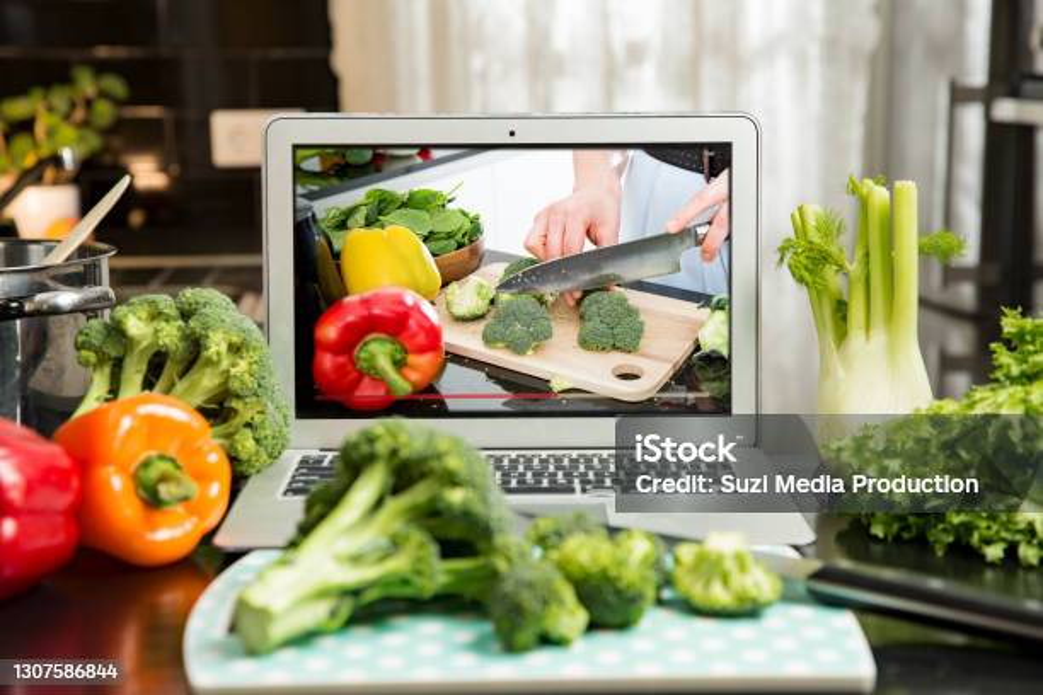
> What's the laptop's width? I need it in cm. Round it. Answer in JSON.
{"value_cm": 32}
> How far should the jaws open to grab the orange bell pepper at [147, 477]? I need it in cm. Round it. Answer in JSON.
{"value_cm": 10}
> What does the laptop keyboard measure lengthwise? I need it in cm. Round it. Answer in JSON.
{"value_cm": 28}
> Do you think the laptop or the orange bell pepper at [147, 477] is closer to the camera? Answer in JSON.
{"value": "orange bell pepper"}
